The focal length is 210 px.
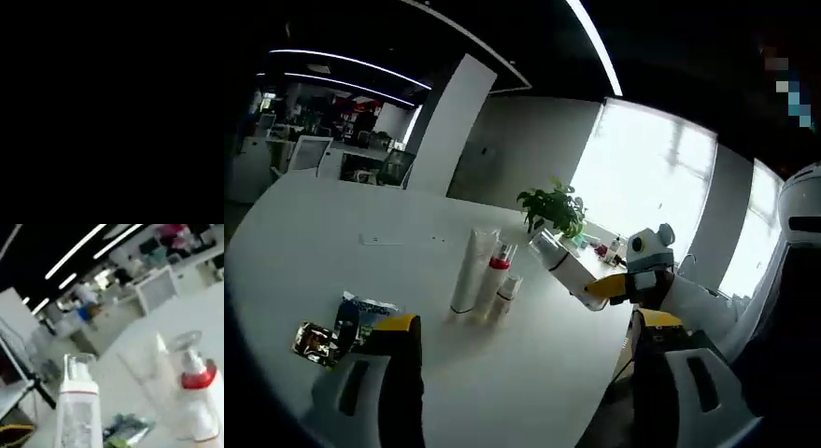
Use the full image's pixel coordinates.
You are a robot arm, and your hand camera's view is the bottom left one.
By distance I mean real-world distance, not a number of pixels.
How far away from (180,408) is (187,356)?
7.3 cm

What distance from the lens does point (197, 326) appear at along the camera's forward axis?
2.103 feet

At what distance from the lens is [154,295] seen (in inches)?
72.78

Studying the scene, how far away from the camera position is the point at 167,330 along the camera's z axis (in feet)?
2.58

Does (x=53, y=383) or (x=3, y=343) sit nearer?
(x=3, y=343)

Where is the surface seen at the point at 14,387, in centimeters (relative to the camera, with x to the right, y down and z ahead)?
(-42.2, 22.1, 82.5)

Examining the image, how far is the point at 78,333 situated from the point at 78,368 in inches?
134.80

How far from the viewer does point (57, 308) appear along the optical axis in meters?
4.37

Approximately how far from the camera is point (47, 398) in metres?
0.93

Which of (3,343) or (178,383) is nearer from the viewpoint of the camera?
(178,383)

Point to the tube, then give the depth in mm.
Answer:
(157, 375), 231 mm

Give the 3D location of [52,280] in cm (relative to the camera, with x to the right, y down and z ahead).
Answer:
(-133.0, -129.7, 460.6)

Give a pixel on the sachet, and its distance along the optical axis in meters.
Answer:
[124, 434], 0.380 meters

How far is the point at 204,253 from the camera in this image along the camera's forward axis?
2.47 m

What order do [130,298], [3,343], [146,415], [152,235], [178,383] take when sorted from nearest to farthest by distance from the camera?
[178,383] → [146,415] → [3,343] → [130,298] → [152,235]

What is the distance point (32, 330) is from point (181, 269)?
318.9 cm

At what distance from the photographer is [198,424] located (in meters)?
0.18

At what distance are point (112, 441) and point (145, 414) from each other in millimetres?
86

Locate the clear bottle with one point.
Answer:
[74,441]

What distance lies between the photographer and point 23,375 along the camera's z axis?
0.73m
